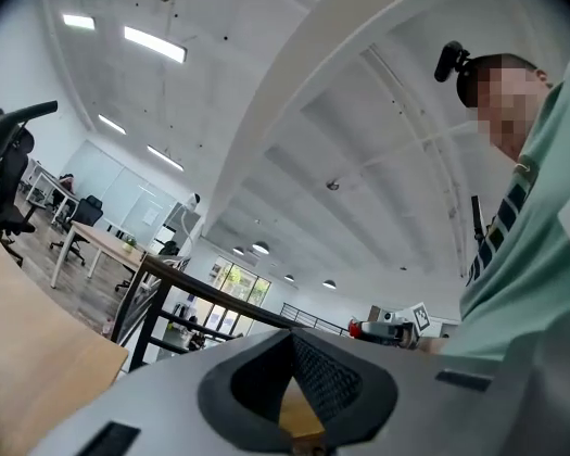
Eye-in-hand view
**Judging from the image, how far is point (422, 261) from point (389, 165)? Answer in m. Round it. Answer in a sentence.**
The distance is about 3.6 meters.

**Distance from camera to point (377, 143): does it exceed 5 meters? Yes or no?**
No.

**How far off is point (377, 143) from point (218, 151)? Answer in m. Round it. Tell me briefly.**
Somewhere around 3.8 meters.

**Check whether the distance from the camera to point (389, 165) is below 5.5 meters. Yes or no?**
Yes.

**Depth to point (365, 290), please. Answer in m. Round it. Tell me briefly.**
Around 6.0 meters.

